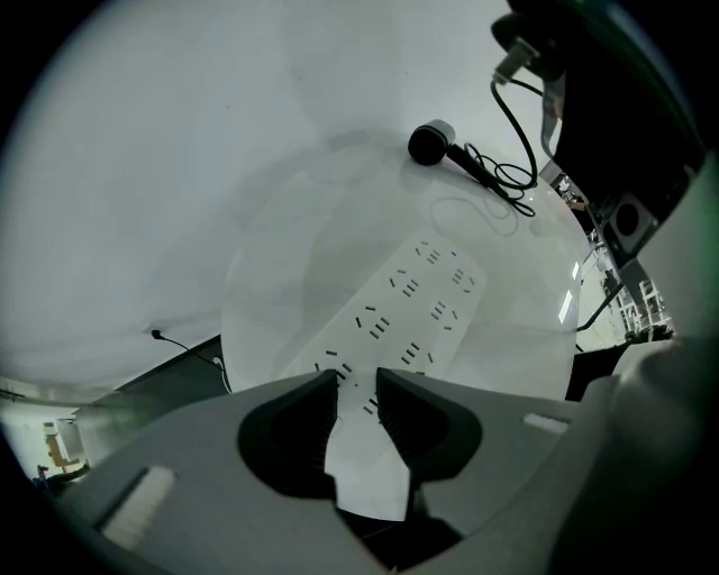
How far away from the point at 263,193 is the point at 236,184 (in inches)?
2.66

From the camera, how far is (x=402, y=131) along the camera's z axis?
269 millimetres

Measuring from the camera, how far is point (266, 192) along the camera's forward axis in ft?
0.736

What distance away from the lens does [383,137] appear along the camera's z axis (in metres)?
0.259

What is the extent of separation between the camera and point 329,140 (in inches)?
9.91

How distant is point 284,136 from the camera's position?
0.772 ft

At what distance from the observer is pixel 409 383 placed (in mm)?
75

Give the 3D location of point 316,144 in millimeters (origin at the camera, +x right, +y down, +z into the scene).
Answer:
(-77, -258, 249)

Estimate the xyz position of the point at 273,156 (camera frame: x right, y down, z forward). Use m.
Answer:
(-0.152, -0.233, 0.240)

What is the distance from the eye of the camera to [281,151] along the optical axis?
0.241m

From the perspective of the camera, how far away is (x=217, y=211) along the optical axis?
0.214m

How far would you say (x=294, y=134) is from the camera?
0.789 feet

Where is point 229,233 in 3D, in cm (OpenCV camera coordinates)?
(-18.6, -7.8, 20.4)
